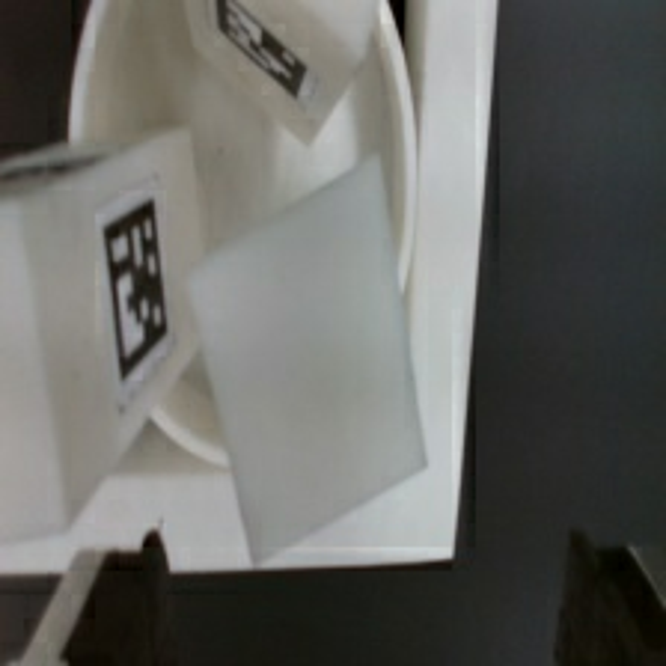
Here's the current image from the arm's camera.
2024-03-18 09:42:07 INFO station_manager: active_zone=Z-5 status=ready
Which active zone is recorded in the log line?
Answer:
Z-5
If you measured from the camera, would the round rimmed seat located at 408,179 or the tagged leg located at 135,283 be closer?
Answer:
the tagged leg
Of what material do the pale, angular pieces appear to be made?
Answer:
White plastic, apparently
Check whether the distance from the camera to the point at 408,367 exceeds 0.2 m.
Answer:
no
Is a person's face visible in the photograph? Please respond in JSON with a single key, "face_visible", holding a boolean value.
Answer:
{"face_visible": false}
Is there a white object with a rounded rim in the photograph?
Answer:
Yes, a white object with a rounded rim is visible.
